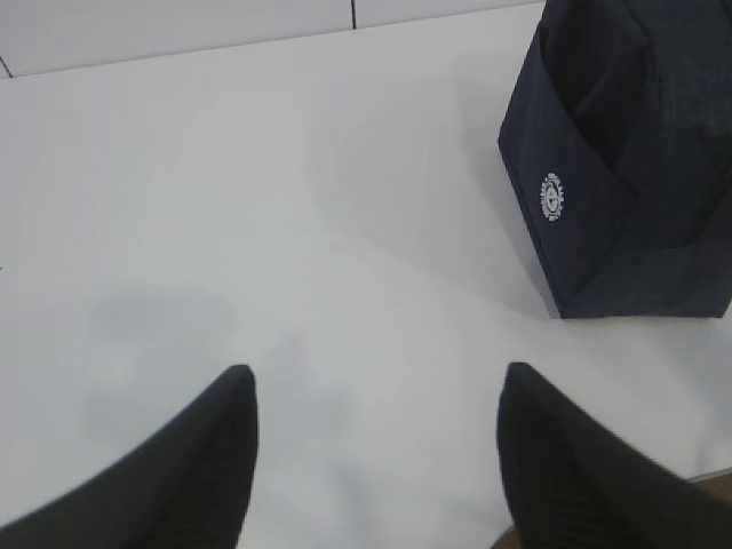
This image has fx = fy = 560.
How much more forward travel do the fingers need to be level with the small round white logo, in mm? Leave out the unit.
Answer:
293
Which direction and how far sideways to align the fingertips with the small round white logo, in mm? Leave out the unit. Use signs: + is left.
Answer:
-131
